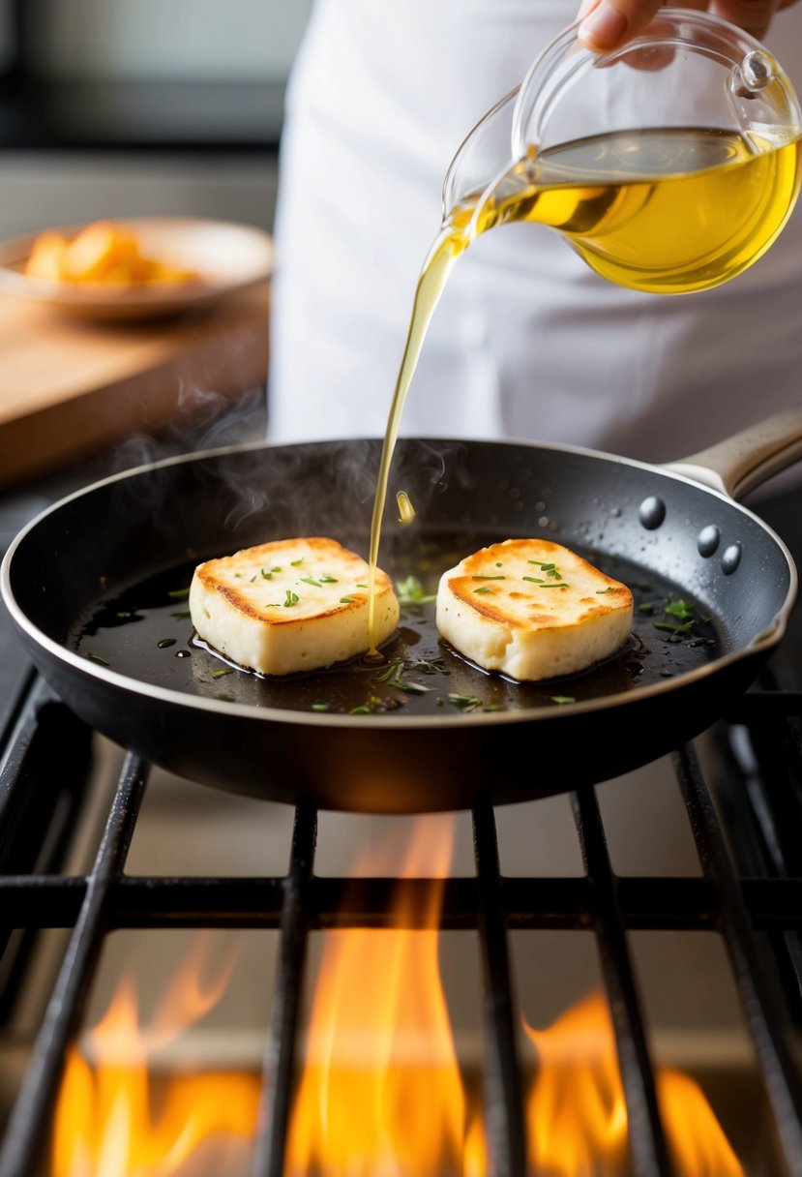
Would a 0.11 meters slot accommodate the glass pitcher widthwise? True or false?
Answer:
true
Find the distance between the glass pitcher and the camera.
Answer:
0.60 meters
